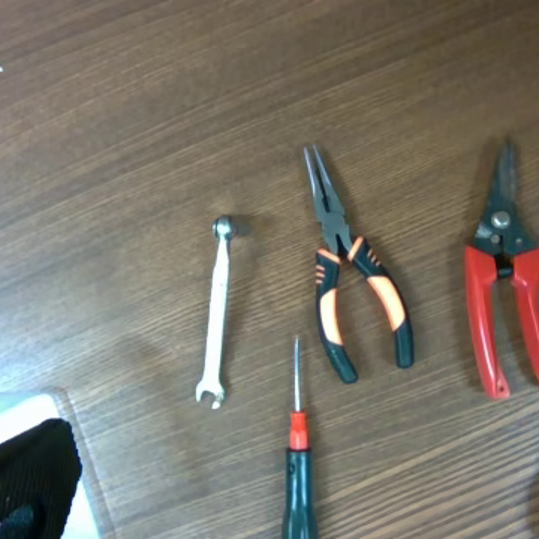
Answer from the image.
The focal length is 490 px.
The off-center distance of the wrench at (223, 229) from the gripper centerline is 5.9cm left.
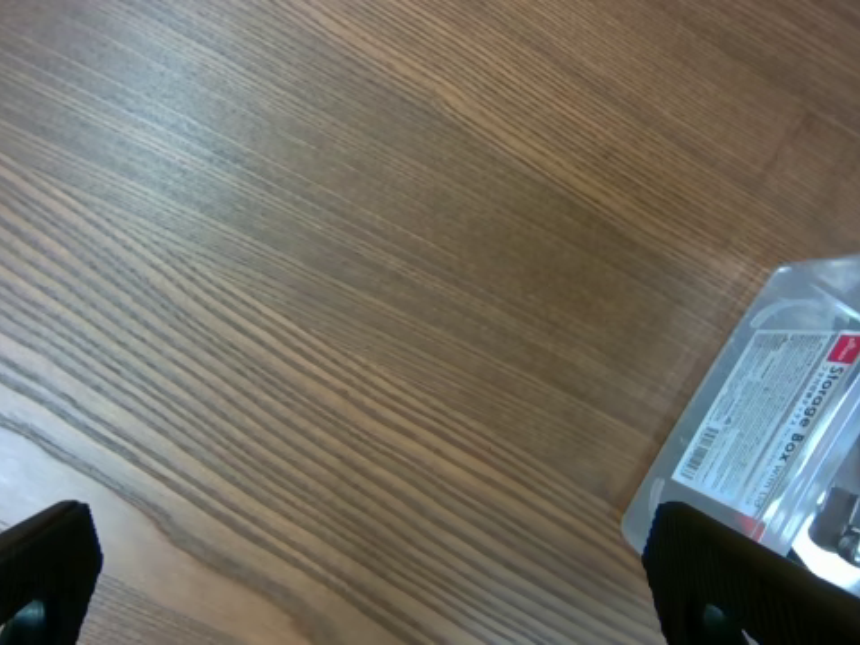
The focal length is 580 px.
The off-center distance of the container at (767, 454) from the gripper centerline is 15.2cm right.
